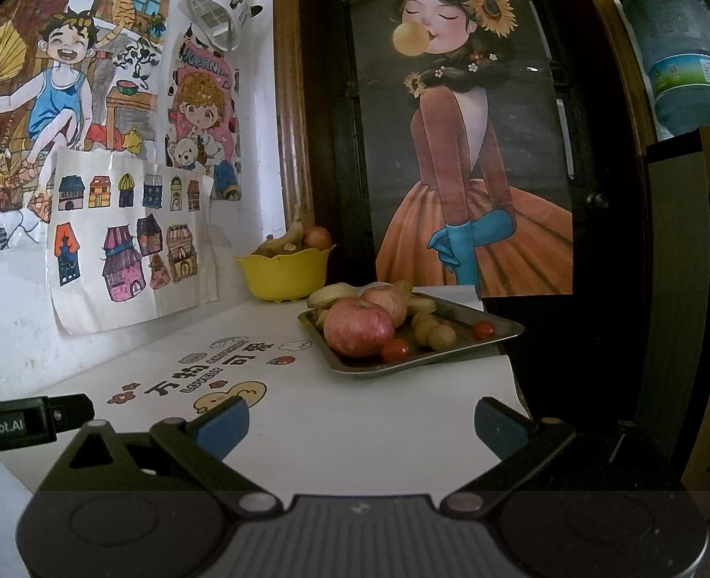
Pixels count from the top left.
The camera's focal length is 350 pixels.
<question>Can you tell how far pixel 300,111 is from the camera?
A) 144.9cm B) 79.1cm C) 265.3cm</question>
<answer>B</answer>
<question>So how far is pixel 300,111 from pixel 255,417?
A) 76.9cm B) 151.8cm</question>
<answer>A</answer>
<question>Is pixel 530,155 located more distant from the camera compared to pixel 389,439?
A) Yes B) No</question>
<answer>A</answer>
